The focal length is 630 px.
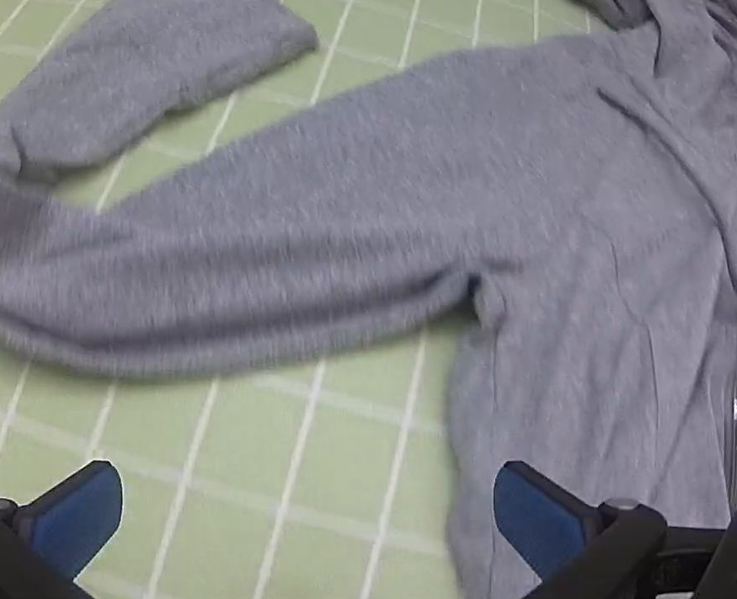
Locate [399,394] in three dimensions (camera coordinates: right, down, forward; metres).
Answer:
(0.013, 0.039, 0.256)

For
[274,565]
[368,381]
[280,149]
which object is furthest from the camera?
[280,149]

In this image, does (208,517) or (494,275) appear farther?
(494,275)

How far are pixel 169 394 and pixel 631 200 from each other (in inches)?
9.79

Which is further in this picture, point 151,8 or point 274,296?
point 151,8

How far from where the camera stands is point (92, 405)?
23.2cm

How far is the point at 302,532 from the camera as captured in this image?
0.751 feet

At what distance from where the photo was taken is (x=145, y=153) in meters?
0.282

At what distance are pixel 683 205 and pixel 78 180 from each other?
31.8 cm

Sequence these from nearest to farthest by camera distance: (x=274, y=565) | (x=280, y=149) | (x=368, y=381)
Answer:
(x=274, y=565) < (x=368, y=381) < (x=280, y=149)

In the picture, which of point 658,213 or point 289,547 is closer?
point 289,547

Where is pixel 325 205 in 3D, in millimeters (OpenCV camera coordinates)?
(-19, -42, 280)

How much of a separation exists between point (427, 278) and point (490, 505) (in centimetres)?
9.7

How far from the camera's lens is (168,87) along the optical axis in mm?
286

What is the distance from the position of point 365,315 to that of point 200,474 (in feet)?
0.300

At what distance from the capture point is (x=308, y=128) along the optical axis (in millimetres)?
299

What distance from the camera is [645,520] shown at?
9.0 centimetres

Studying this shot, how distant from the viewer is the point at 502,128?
31.9 centimetres

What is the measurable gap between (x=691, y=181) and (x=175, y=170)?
284 millimetres

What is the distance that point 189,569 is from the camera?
215 millimetres

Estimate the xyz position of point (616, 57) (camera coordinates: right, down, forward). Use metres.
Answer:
(0.159, -0.152, 0.355)

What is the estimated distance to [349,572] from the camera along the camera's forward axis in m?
0.225

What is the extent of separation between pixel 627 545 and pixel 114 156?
274 millimetres
